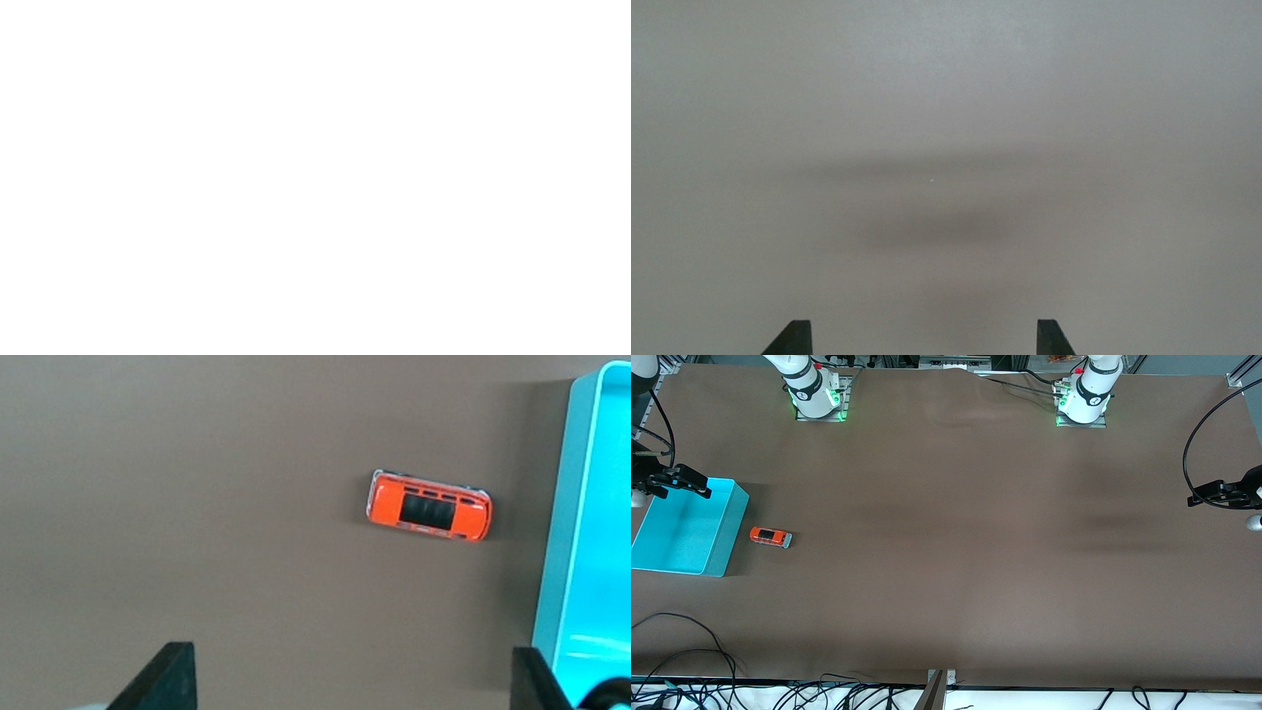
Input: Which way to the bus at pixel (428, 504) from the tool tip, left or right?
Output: Right
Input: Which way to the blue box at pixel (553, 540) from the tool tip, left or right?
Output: Right
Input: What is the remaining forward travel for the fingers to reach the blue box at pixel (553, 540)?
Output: 37.3 cm
